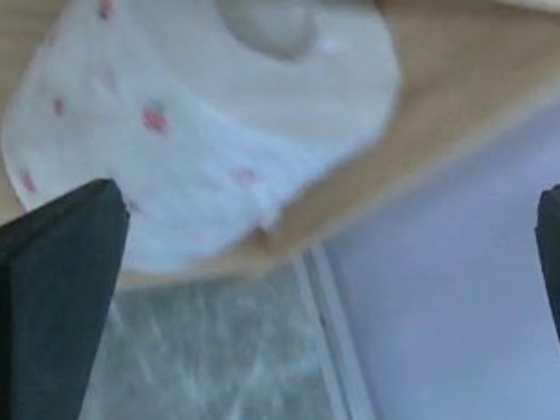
Is point column 230, row 158 nearer than 40 cm to the camera or not?
yes
For my depth test, please say which of point column 491, row 254 and point column 228, row 143 is the farther object.
point column 491, row 254
Out of point column 272, row 384 and point column 67, row 342, which is closer in?
point column 67, row 342
Which one is farther, camera-wise: point column 294, row 292 or point column 241, row 98?
point column 294, row 292
Please give distance of point column 241, row 98 from point column 67, row 342. Measure in cm.
10.5 cm
